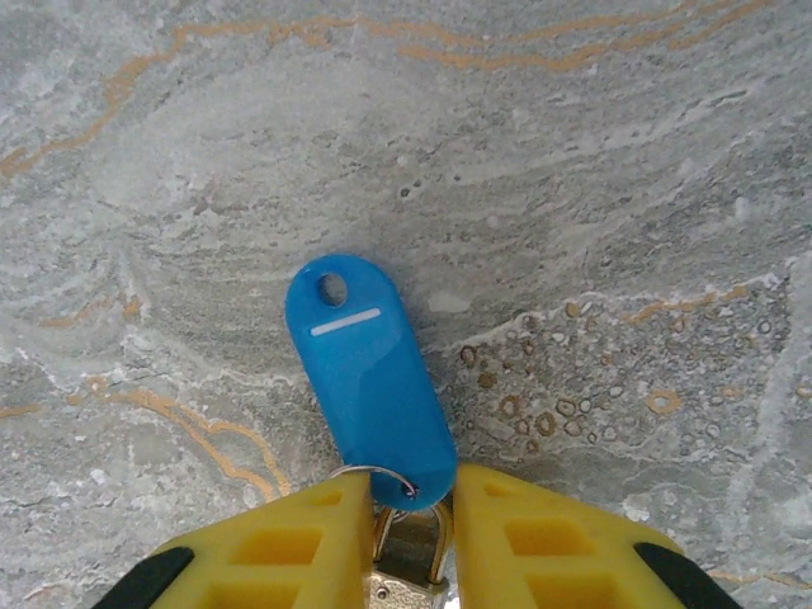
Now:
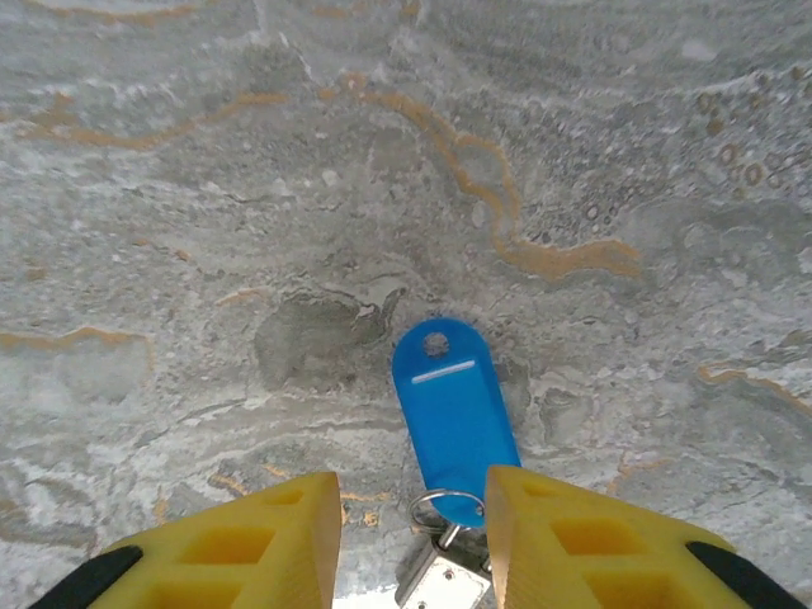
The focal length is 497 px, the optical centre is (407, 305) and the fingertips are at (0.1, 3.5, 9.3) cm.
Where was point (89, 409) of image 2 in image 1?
out of view
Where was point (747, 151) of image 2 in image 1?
[533, 401]
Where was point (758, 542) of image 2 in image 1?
out of view
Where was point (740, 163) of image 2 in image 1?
[527, 414]
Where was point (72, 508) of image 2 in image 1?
out of view
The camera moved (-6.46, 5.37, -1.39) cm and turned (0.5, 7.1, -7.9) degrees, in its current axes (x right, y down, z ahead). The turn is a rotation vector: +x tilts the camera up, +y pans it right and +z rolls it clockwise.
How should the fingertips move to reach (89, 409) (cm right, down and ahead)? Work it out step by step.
Same point in image 1: out of view, so can't triangulate
Depth ≈ 11.4 cm
Right of the camera = (x − centre x) × depth / focal length = (89 − 407) × 11.4 / 497 = -7.3 cm
Down from the camera = (y − centre y) × depth / focal length = (409 − 305) × 11.4 / 497 = 2.4 cm
Offset = (right, down, depth) − fingertips = (-7.3, 2.4, 11.4) − (0.1, 3.5, 9.3) = (-7.4, -1.1, 2.1) cm
Between the fingers? no
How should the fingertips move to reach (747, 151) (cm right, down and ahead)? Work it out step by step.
Same point in image 1: (533, 401)
Lens distortion: small
Corrected for the turn = (533, 401) rotated by (-0.5, -7.1, 7.9) degrees = (455, 415)
Parallax in x = 455 − 747 = -292 px
Pixels from centre = 455 − 407 = 48 px
Depth = (focal length × move right − pixels from centre × move ahead) / parallax = (497 × (-6.46) − 48 × (-1.39)) / (-292) = (-3210.62 − (-66.72)) / (-292) = -3143.9 / (-292) = 10.8 cm
Right of the camera = (x − centre x) × depth / focal length = (747 − 407) × 10.8 / 497 = 7.4 cm
Down from the camera = (y − centre y) × depth / focal length = (151 − 305) × 10.8 / 497 = -3.3 cm
Offset = (right, down, depth) − fingertips = (7.4, -3.3, 10.8) − (0.1, 3.5, 9.3) = (7.3, -6.8, 1.5) cm
Between the fingers? no
